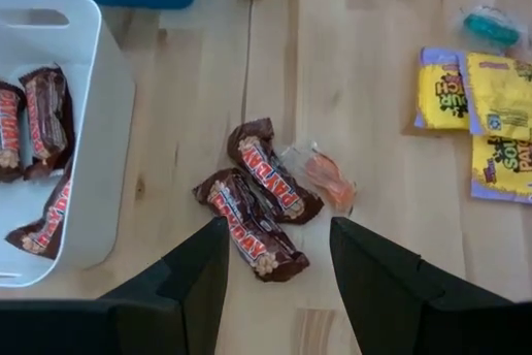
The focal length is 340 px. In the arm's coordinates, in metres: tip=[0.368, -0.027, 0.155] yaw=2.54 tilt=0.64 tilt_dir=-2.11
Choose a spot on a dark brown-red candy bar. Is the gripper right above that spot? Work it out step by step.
Dark brown-red candy bar: pixel (264, 245)
Going straight down, the gripper lands at: (273, 253)
Offset right in the image ~ -0.007 m
Offset up in the image ~ 0.006 m
Image right, in the arm's axes = (cos(yaw), sin(yaw)) = (cos(2.54), sin(2.54)) = (-0.824, 0.566)
Image up, in the arm's axes = (-sin(yaw), cos(yaw)) = (-0.566, -0.824)
Move = offset right * image right + offset up * image up = -0.007 * (-0.824, 0.566) + 0.006 * (-0.566, -0.824) = (0.002, -0.009) m
Goal = tip + move = (0.368, -0.027) + (0.002, -0.009) = (0.370, -0.036) m
Distance to move = sqrt(0.002**2 + (-0.009)**2) = 0.009 m
Lined up (within 0.02 m)? 0.009 < 0.02, so yes
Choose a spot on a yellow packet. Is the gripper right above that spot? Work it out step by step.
Yellow packet: pixel (509, 100)
Going straight down, the gripper lands at: (273, 253)
Offset right in the image ~ 0.188 m
Offset up in the image ~ 0.116 m
Image right, in the arm's axes = (cos(yaw), sin(yaw)) = (cos(2.54), sin(2.54)) = (-0.824, 0.566)
Image up, in the arm's axes = (-sin(yaw), cos(yaw)) = (-0.566, -0.824)
Move = offset right * image right + offset up * image up = 0.188 * (-0.824, 0.566) + 0.116 * (-0.566, -0.824) = (-0.221, 0.011) m
Goal = tip + move = (0.368, -0.027) + (-0.221, 0.011) = (0.147, -0.016) m
Distance to move = sqrt((-0.221)**2 + 0.011**2) = 0.221 m
Lined up (within 0.02 m)? 0.221 >= 0.02, so no
